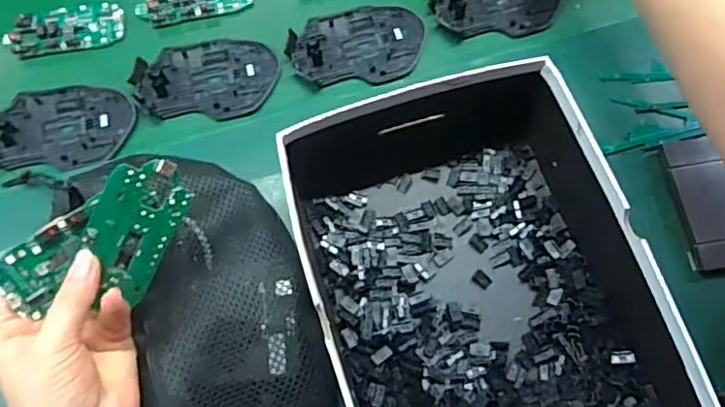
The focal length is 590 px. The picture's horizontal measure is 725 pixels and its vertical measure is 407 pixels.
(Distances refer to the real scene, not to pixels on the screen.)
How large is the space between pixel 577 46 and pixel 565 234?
173 mm

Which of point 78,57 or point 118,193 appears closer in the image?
point 118,193

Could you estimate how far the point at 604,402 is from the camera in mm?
372

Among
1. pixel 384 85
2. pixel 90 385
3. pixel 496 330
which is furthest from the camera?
pixel 384 85

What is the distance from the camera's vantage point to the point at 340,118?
379 millimetres

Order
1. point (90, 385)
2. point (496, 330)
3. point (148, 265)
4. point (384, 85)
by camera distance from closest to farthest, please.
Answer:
point (90, 385), point (148, 265), point (496, 330), point (384, 85)

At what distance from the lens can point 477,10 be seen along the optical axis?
51.4cm

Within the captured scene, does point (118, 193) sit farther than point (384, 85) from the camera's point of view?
No

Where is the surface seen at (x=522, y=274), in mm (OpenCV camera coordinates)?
(116, 51, 425)

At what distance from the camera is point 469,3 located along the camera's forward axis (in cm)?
52.0

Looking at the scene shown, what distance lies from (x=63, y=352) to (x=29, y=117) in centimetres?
24.5

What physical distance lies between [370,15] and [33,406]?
37.8cm

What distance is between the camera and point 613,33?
1.620 feet

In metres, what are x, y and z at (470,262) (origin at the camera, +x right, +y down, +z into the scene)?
(0.079, 0.043, 0.430)

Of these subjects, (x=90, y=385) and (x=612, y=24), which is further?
(x=612, y=24)

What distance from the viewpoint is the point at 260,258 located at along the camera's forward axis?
1.327 feet

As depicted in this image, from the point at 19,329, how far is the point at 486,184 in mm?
318

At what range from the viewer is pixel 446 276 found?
1.397ft

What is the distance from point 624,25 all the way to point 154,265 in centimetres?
41.3

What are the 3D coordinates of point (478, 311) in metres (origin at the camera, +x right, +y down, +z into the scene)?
(0.083, 0.076, 0.416)

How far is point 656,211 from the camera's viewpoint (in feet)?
1.45

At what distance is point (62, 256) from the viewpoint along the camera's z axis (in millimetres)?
355

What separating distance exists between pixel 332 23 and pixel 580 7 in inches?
8.51
